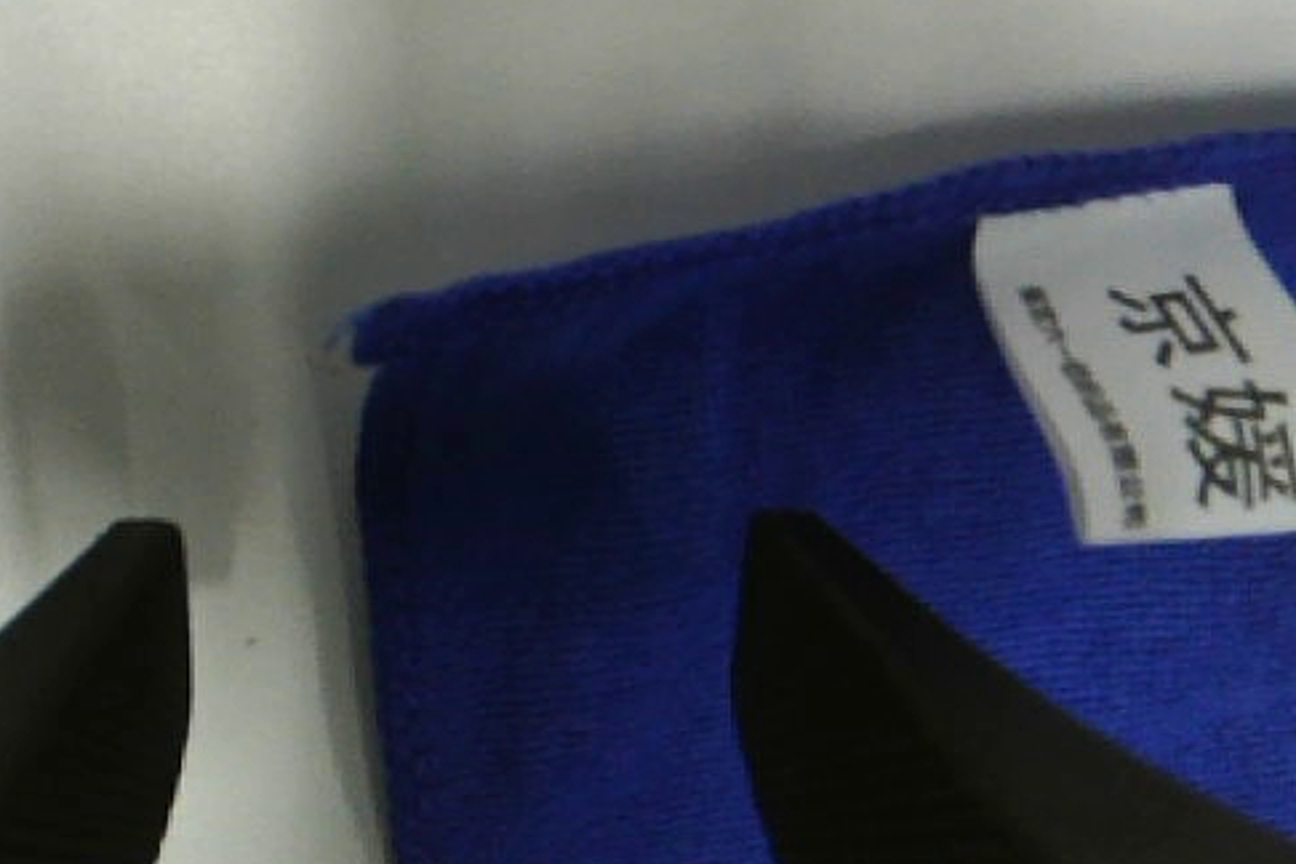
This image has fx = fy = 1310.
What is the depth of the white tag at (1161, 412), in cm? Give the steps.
Actual span ≈ 3.5 cm
Edge pixels: (1129, 197), (1181, 539)
Span in pixels = √((1181 − 1129)² + (539 − 197)²) = 346 px
Depth = focal length × actual span ÷ span in pixels = 1310 × 3.5 ÷ 346 = 13.3 cm
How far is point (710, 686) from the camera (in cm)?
14.8
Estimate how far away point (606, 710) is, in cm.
14.8
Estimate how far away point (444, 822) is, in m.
0.15
